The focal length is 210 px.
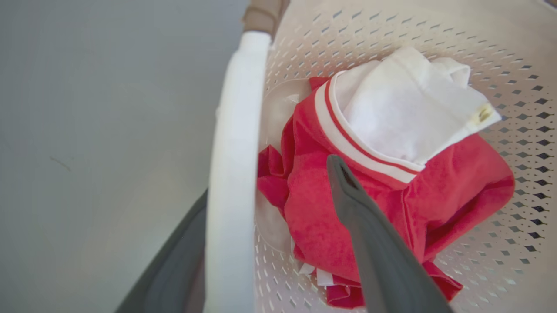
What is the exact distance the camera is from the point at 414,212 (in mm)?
138

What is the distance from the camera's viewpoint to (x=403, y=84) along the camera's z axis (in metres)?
0.126

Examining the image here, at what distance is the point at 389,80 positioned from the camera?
129 millimetres

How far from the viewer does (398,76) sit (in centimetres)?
12.9
